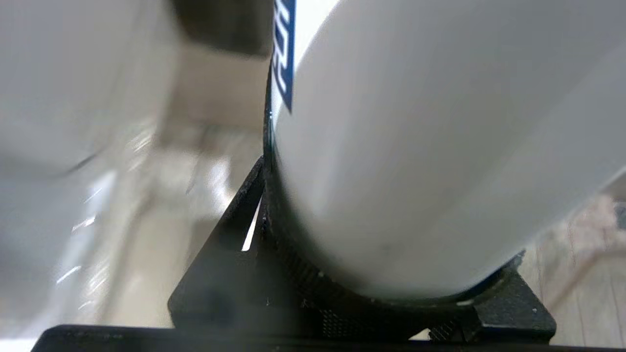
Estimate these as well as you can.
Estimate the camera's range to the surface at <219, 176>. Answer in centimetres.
61.9

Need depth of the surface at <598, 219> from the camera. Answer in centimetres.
71.1

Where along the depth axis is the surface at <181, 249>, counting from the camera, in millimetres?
531

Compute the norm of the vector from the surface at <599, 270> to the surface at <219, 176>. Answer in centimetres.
82.3

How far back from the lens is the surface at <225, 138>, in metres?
0.649

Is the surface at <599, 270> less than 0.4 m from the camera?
No.

